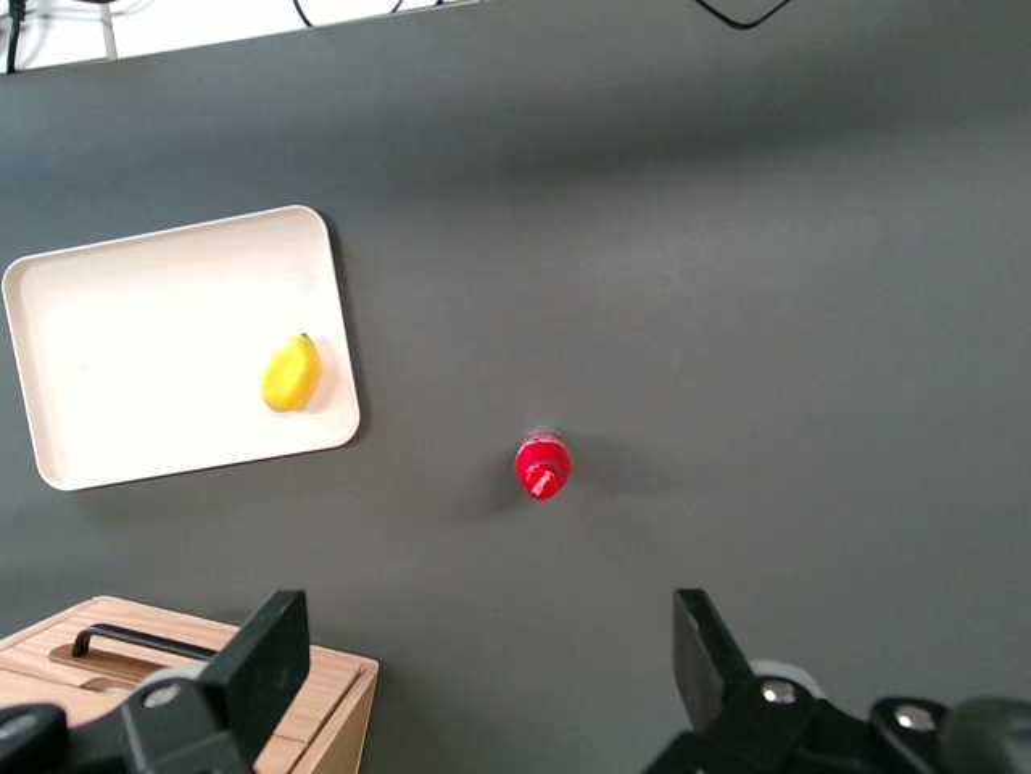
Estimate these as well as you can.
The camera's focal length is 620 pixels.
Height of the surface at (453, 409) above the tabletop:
0.0 cm
